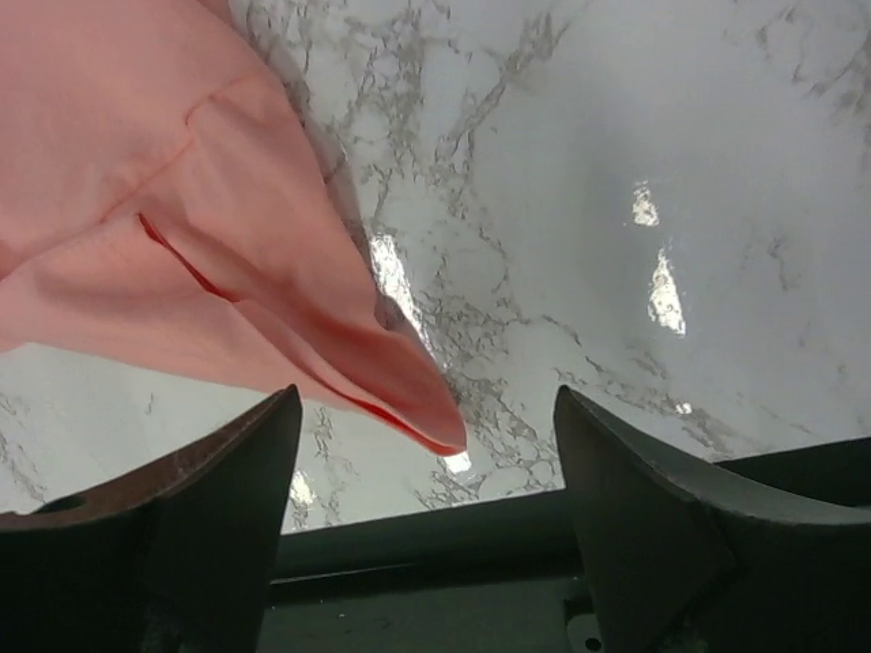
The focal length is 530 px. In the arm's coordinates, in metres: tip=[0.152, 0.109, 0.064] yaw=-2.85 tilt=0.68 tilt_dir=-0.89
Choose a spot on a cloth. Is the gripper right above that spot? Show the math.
Cloth: at (177, 241)
Spot straight below the gripper: (474, 344)
Error right in the image ≈ -0.118 m
Error up in the image ≈ 0.039 m
Image right, in the arm's axes = (cos(yaw), sin(yaw)) = (cos(-2.85), sin(-2.85)) = (-0.958, -0.287)
Image up, in the arm's axes = (-sin(yaw), cos(yaw)) = (0.287, -0.958)
Move = error right · image right + error up · image up = -0.118 · (-0.958, -0.287) + 0.039 · (0.287, -0.958) = (0.124, -0.003) m
New position = tip + move = (0.152, 0.109) + (0.124, -0.003) = (0.276, 0.106) m
Distance to move = √(0.124² + (-0.003)²) = 0.124 m
Lined up (within 0.02 m)? 0.124 ≥ 0.02, so no
